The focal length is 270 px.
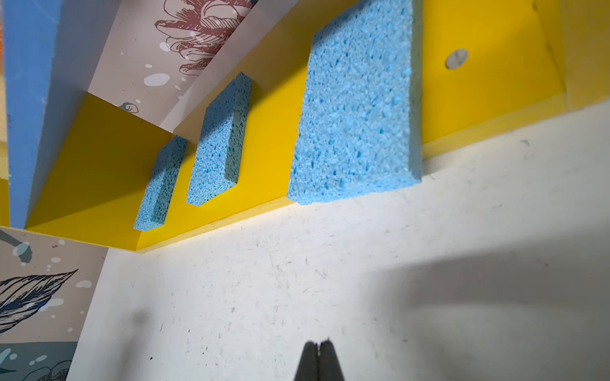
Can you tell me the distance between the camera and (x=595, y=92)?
86 millimetres

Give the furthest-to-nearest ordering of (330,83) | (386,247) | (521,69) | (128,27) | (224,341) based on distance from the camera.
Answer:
1. (128,27)
2. (224,341)
3. (330,83)
4. (386,247)
5. (521,69)

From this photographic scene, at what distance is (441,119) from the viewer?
4.69 inches

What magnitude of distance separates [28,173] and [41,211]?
0.737 feet

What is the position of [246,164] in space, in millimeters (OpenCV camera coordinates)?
(-51, -21, 241)

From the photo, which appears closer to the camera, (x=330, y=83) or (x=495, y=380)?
(x=495, y=380)

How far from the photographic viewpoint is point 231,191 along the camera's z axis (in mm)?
247

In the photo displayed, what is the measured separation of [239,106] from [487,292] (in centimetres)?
24.8

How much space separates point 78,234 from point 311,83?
38.2cm

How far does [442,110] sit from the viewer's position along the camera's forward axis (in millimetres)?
121

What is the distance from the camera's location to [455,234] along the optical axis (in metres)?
0.109

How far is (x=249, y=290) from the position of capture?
199mm

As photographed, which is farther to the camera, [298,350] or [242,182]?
[242,182]

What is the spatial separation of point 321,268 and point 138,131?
0.427 meters

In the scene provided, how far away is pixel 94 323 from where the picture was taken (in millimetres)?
507

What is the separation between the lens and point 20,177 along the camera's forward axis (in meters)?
0.191

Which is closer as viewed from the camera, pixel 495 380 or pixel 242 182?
pixel 495 380

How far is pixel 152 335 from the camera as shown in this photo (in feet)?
0.982

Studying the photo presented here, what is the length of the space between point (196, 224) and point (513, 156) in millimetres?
265

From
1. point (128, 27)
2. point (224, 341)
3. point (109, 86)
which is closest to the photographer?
point (224, 341)

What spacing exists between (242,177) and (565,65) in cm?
21.1

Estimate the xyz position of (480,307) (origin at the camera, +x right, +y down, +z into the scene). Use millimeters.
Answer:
(66, 40, 94)

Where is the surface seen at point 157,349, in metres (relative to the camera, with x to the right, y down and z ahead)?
(-0.152, 0.154, 0.279)
